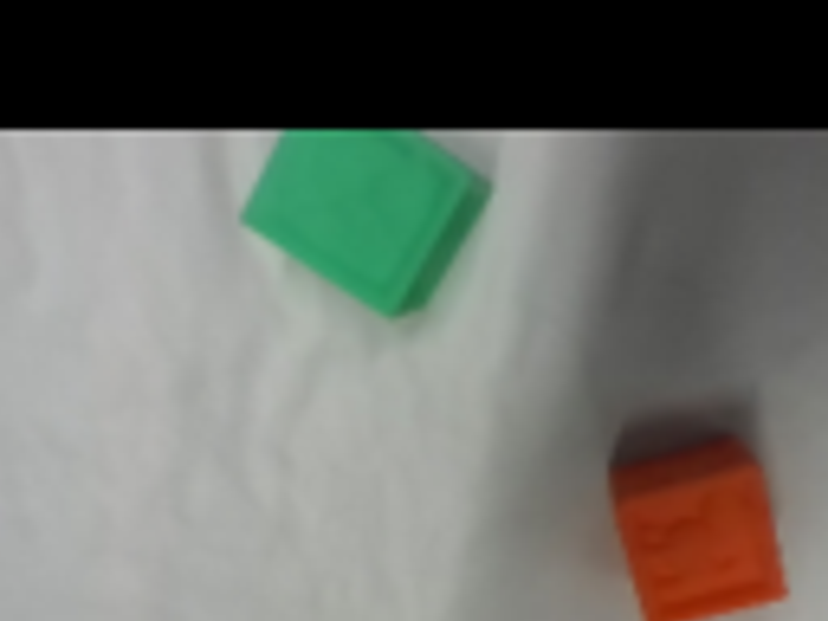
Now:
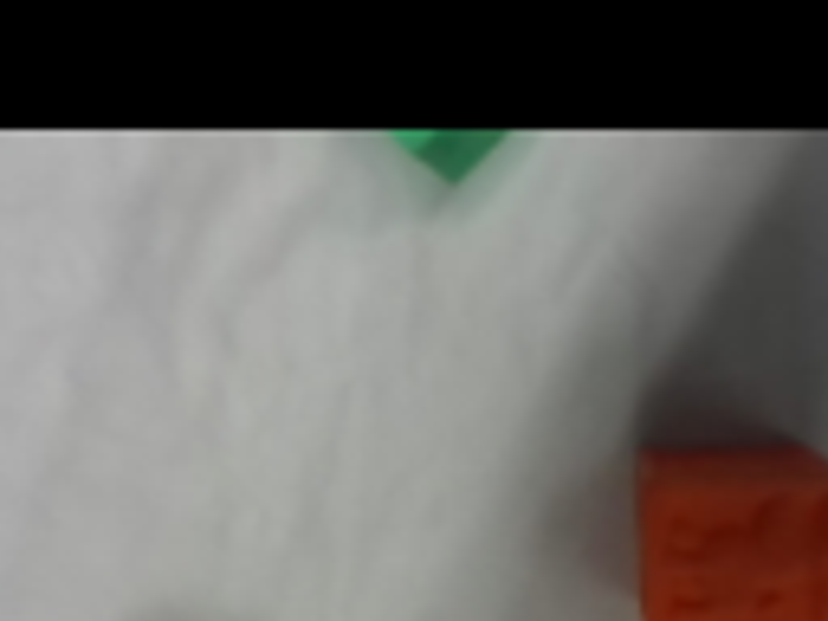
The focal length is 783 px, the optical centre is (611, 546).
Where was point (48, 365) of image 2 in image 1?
[160, 510]
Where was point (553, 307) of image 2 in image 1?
[517, 378]
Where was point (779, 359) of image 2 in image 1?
[698, 375]
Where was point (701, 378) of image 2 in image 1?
[643, 403]
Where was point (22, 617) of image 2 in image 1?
out of view
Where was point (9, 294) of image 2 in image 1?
[120, 466]
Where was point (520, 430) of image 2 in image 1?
[516, 474]
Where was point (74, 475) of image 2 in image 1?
[197, 585]
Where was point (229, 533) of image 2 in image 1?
[320, 601]
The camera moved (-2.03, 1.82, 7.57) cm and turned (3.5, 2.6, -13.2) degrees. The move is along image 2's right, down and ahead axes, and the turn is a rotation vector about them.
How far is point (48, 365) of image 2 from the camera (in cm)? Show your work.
Match in image 1: (160, 510)
Lens distortion: small
Corrected for the turn = (160, 510) rotated by (-3.5, -2.6, 13.2) degrees = (129, 449)
Disparity in y = 449 - 365 = 84 px
Pixels from centre = 449 - 546 = -97 px
Depth = (focal length × move down - pixels from centre × move ahead) / disparity = (783 × 1.82 - (-97) × 7.57) / 84 = (1425.06 - (-734.29)) / 84 = 2159.35 / 84 = 25.7 cm
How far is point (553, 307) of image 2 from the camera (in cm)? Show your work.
Match in image 1: (517, 378)
Lens distortion: small
Corrected for the turn = (517, 378) rotated by (-3.5, -2.6, 13.2) degrees = (518, 405)
Disparity in y = 405 - 307 = 98 px
Pixels from centre = 405 - 546 = -141 px
Depth = (focal length × move down - pixels from centre × move ahead) / disparity = (783 × 1.82 - (-141) × 7.57) / 98 = (1425.06 - (-1067.37)) / 98 = 2492.43 / 98 = 25.4 cm
